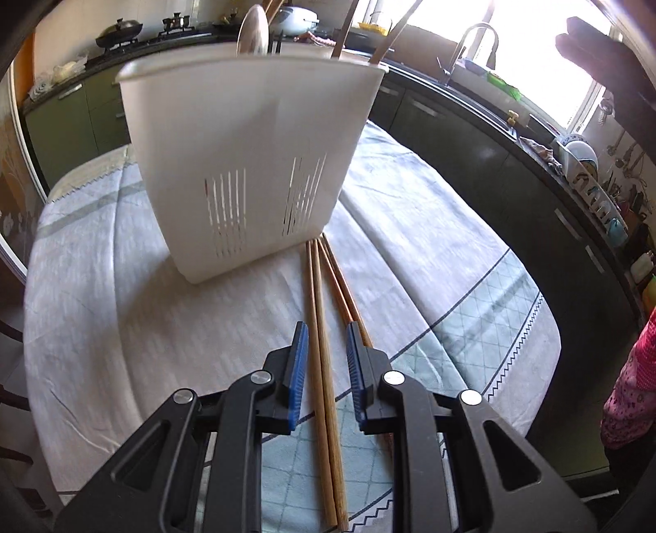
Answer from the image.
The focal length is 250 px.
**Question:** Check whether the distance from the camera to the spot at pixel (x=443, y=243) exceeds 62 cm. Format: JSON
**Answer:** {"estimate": false}

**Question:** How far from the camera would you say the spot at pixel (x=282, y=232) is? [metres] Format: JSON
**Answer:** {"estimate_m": 0.192}

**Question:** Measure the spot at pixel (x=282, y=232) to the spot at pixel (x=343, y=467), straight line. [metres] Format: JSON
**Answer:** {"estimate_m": 0.178}

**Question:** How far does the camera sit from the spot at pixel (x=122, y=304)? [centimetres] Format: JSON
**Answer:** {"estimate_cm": 15.3}

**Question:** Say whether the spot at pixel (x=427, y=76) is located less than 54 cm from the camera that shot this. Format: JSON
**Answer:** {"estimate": false}

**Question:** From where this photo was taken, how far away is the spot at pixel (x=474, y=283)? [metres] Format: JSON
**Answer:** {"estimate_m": 0.251}

